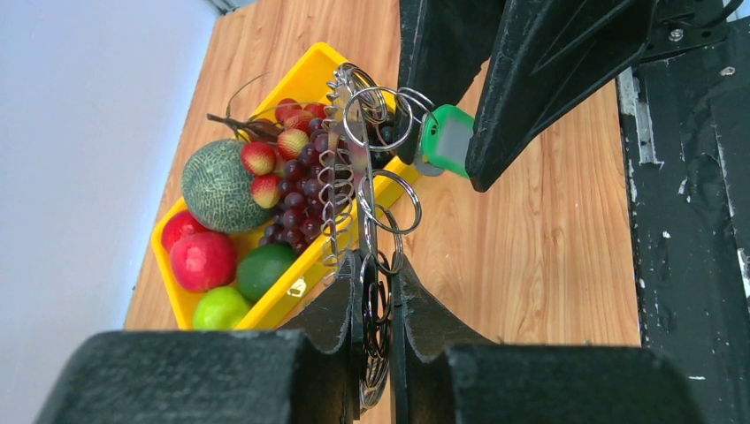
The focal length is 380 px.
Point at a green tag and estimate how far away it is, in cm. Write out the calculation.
Location: (446, 134)
Opposite edges: (442, 167), (450, 105)
Size in the image = √((450 − 442)² + (167 − 105)²) = 63 px
True size ≈ 2.2 cm
Distance = focal length × true size / size in the image = 380 × 2.2 / 63 = 13.3 cm
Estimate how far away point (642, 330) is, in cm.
29.2
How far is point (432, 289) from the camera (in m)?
0.384
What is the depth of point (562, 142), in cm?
36.9
